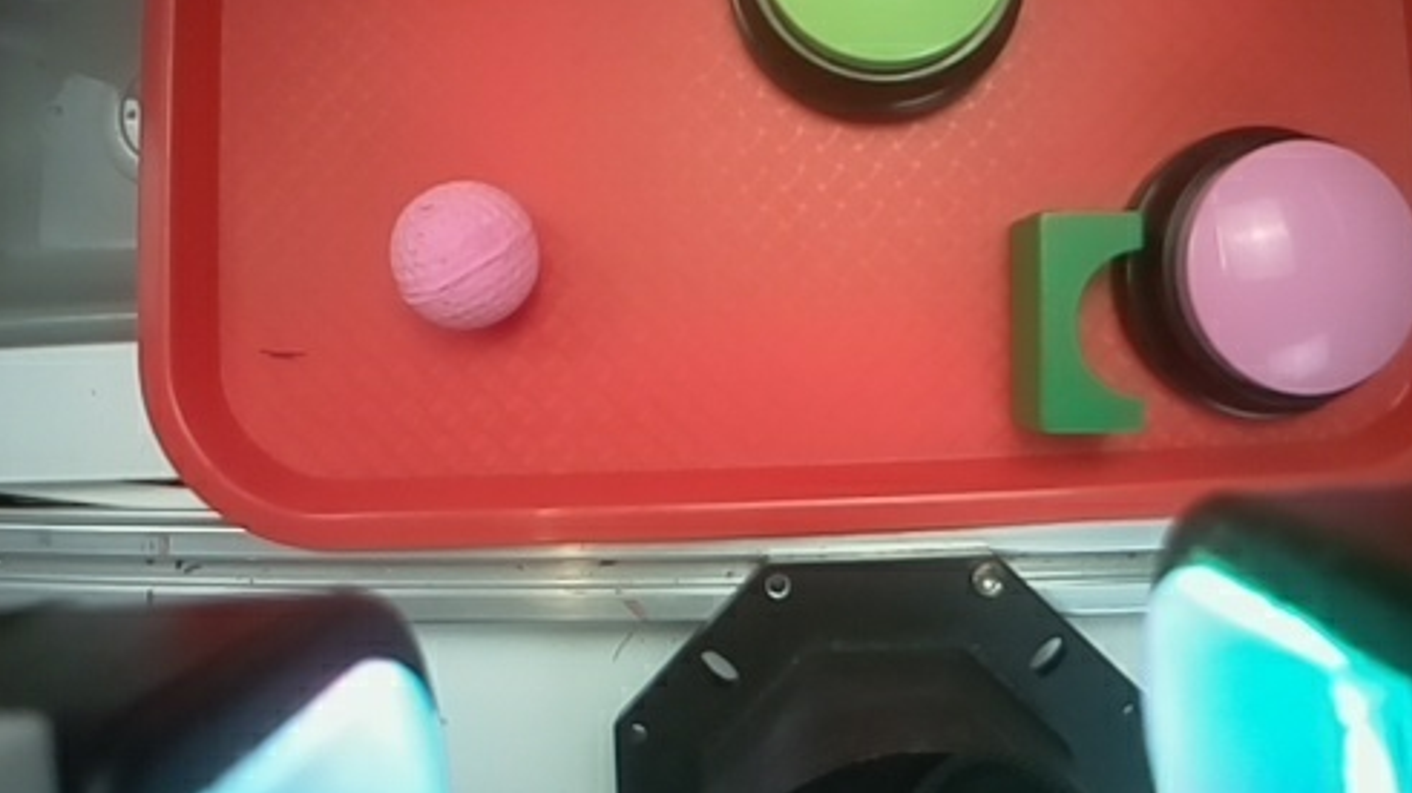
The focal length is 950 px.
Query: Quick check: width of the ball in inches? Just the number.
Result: 1.6
